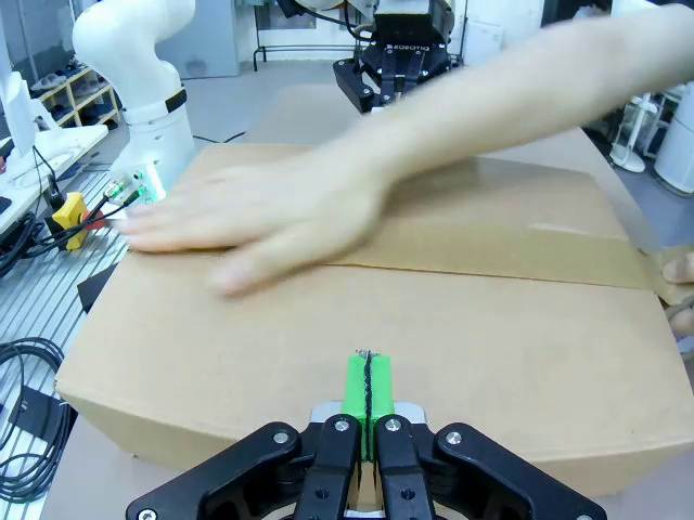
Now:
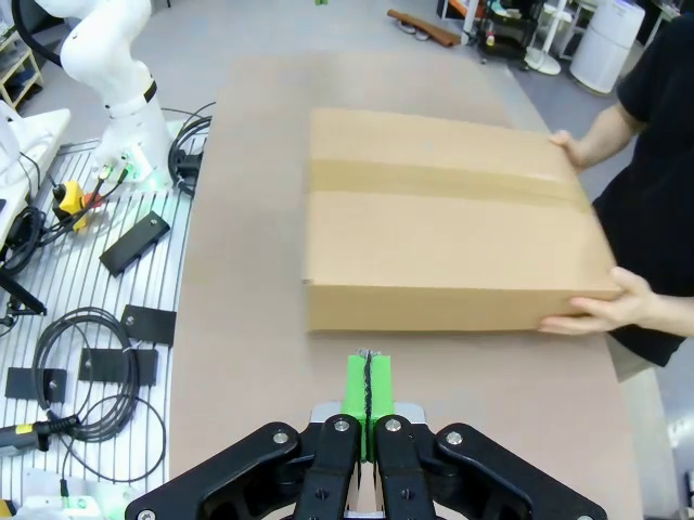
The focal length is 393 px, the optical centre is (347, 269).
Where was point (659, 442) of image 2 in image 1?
out of view
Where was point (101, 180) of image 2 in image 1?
[106, 197]
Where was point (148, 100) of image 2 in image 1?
[170, 109]
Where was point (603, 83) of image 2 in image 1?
[687, 182]
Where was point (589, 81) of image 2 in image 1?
[673, 180]
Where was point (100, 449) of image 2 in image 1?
[8, 510]
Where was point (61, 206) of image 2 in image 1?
[54, 216]
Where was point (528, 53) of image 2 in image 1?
[613, 149]
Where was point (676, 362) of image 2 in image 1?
out of view
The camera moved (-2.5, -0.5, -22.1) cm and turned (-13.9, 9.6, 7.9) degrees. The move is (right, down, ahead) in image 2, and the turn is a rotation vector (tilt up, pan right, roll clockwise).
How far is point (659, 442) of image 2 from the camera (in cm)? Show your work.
In image 1: out of view, so can't triangulate
Estimated depth ≈ 122.2 cm
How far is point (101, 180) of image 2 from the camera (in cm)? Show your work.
In image 1: (106, 197)
Lens distortion: too large to triangulate
Estimated depth ≈ 69.5 cm
